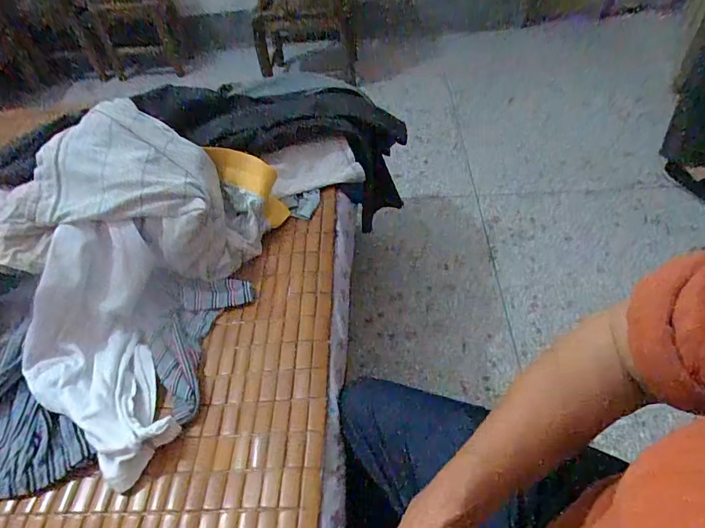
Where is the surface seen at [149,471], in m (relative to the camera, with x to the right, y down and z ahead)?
(-0.236, 0.241, 0.528)

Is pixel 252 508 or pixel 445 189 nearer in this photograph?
pixel 252 508

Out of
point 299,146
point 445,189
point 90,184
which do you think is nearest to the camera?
point 90,184

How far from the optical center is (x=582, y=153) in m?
1.186

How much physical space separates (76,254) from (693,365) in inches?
26.93

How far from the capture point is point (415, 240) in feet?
4.328

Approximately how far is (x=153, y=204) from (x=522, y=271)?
90.6cm

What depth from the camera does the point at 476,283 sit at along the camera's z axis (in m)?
1.172

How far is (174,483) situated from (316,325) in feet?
0.826

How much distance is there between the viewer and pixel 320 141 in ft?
2.707

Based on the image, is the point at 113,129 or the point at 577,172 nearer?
the point at 113,129

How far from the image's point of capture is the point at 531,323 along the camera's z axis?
1079 mm

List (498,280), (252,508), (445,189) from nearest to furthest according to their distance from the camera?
(252,508)
(498,280)
(445,189)

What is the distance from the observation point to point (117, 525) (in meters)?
0.486

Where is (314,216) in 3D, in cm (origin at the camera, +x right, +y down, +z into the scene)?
(-6.5, -8.0, 77.3)

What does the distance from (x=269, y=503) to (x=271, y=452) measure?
5.5 centimetres

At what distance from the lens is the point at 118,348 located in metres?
0.624

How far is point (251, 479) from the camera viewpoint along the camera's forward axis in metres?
0.504

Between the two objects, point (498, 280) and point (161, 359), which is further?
point (498, 280)

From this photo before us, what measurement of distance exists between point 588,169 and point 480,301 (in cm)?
45.9

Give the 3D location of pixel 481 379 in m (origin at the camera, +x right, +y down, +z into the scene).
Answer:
(0.281, 0.253, 0.991)

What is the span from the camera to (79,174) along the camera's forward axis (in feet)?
2.167

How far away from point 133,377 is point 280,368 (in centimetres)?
19.1
